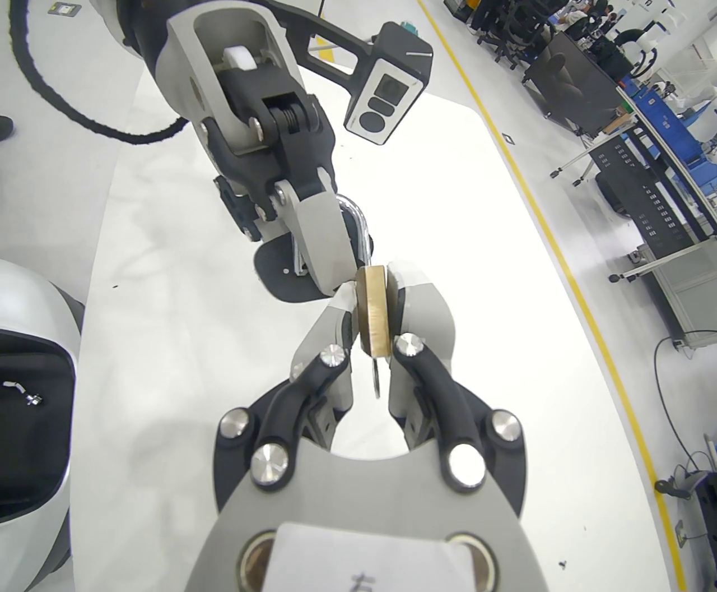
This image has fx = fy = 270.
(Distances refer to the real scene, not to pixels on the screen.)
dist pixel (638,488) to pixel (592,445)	10.9 cm
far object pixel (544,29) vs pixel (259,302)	pixel (544,29)
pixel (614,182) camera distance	186.5 cm
